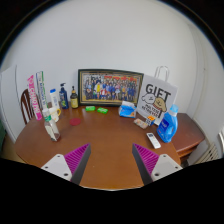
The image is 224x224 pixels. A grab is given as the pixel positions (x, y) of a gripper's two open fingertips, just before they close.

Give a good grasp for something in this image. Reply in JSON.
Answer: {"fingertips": [[149, 144], [161, 147]]}

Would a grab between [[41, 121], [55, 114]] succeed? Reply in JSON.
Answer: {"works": false, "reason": "slips"}

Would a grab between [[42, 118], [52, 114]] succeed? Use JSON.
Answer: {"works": true}

